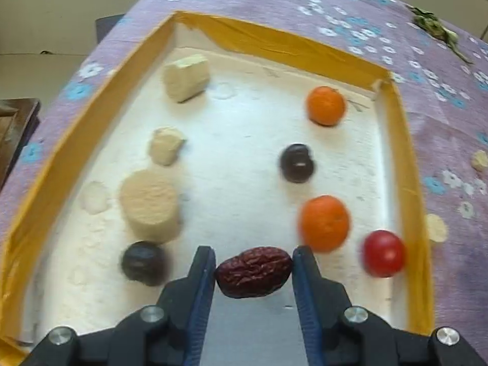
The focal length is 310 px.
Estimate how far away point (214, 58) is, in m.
0.299
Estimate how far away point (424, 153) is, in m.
0.279
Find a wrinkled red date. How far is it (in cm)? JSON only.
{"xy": [260, 270], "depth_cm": 11.2}
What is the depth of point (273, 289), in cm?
11.4
